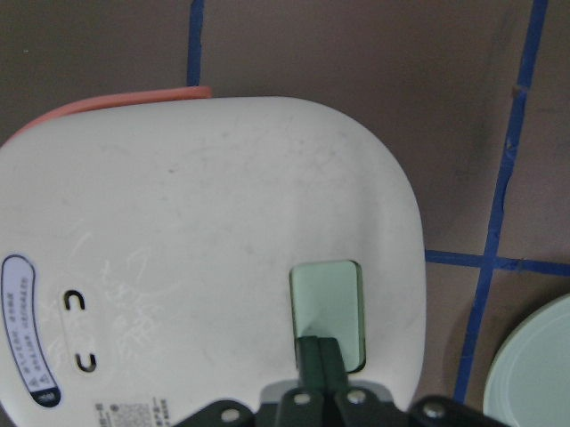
So how far away from us is the pale green rectangular button at (329, 307) in this picture? Give it in cm.
14.8
What's the spatial distance between the pale green rectangular button at (329, 307) and pixel (130, 78)? Give it in cm.
25.9
Please report the distance between the lens and pixel (517, 39). Give it in cm.
29.3
How much distance separates the camera from pixel (454, 338)? Give it in cm.
34.4
What's the camera depth reading for pixel (4, 225)? Give it in cm.
15.0
Could you estimate how far pixel (322, 98) is from the camera? Give it in cm.
31.2
